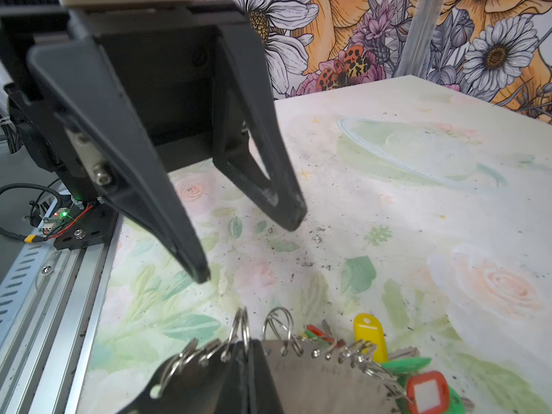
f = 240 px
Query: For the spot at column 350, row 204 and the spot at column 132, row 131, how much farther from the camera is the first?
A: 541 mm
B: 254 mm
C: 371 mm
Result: B
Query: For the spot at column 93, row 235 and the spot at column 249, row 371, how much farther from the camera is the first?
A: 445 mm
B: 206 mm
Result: B
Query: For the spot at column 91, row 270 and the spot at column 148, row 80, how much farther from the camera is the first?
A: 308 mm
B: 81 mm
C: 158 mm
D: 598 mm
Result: C
